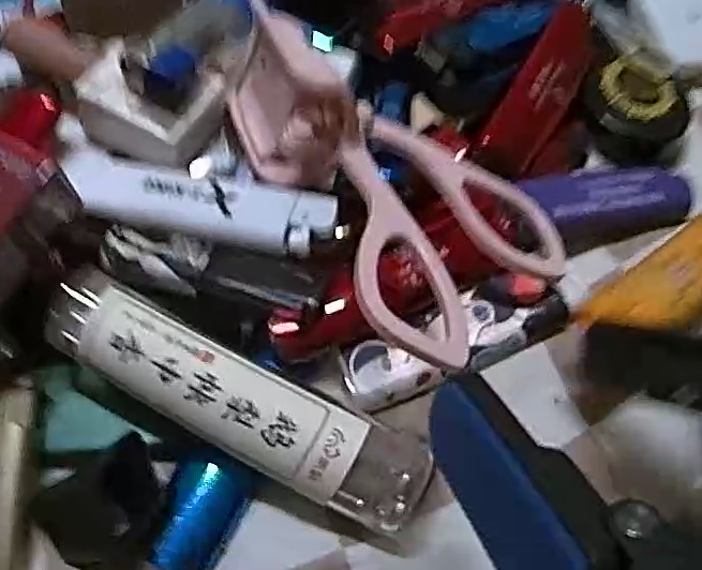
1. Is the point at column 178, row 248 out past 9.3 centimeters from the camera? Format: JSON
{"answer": true}
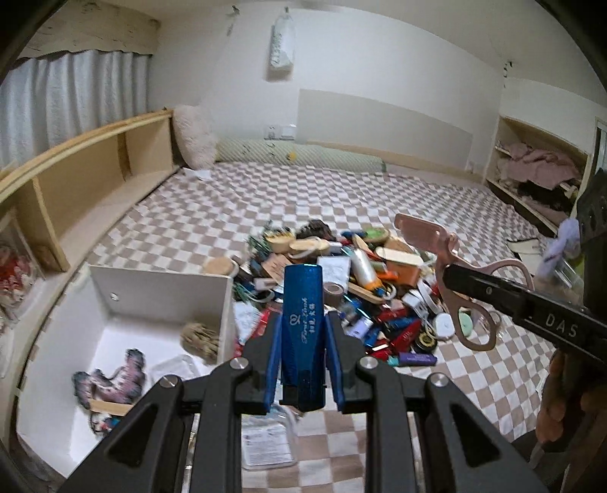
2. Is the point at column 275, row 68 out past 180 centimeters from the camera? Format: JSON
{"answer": false}
